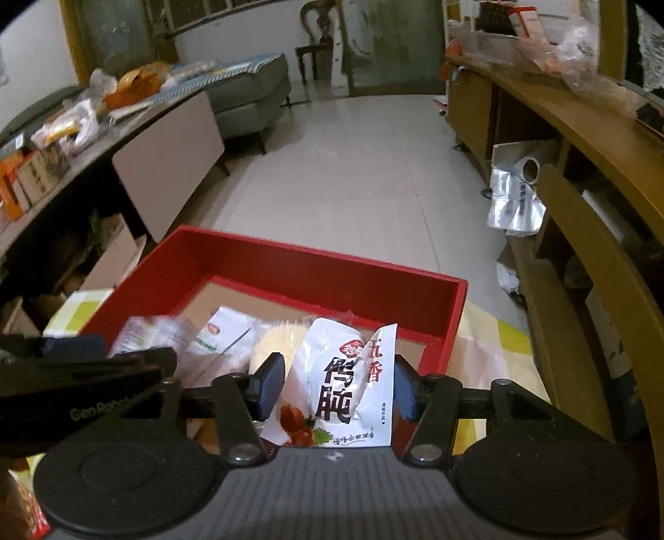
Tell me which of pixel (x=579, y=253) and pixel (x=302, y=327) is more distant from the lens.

pixel (x=579, y=253)

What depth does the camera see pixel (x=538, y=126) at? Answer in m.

0.609 m from the camera.

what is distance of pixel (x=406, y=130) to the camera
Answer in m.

That's 1.269 m.

